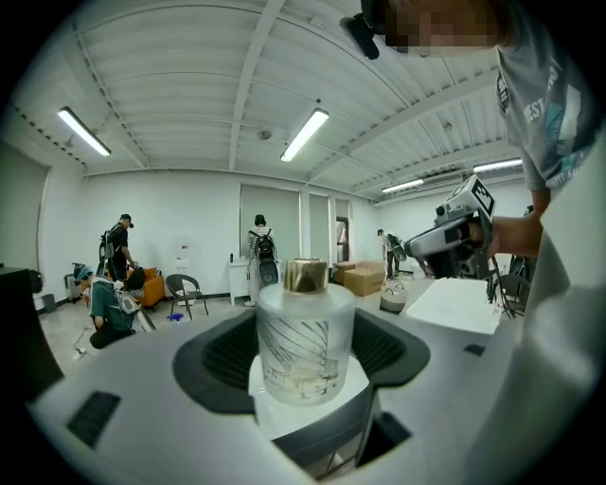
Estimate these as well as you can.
From the camera, how far is the bottle in feet? Digits only. Answer N/A if you can't see it. 0.2
How far does the point at column 259, row 137 lie from the point of view of this shot in feet? Digits only. 5.0
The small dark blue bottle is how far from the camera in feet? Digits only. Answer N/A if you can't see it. N/A
Is it the point at column 374, row 168 or the point at column 285, row 194 that's closer to the camera? point at column 374, row 168
